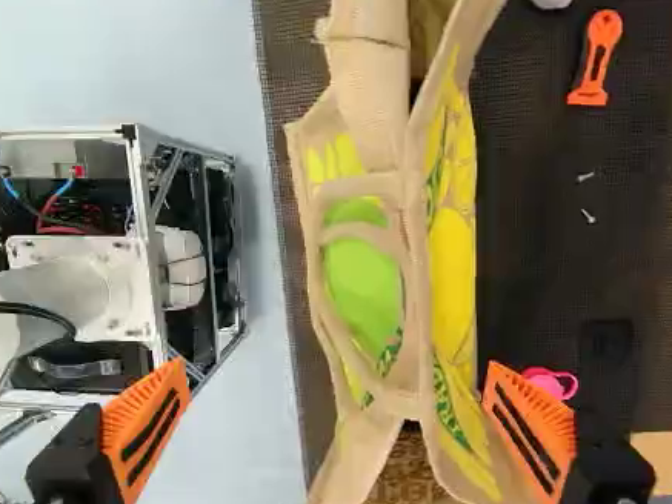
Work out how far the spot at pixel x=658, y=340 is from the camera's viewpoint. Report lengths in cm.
52
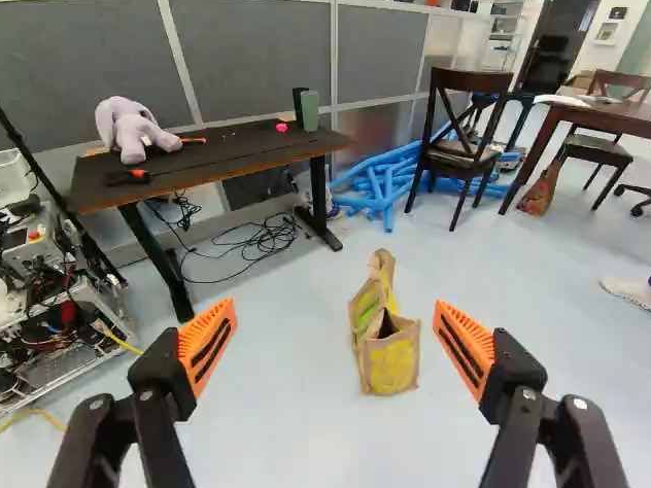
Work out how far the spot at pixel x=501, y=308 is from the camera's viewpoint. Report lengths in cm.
117
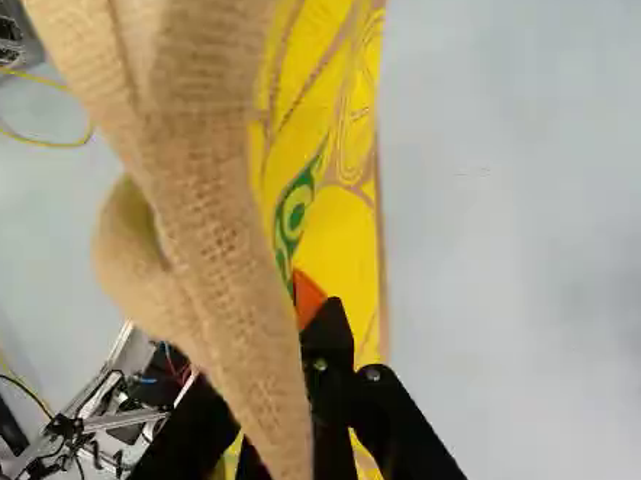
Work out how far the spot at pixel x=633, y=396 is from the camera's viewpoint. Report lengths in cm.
135
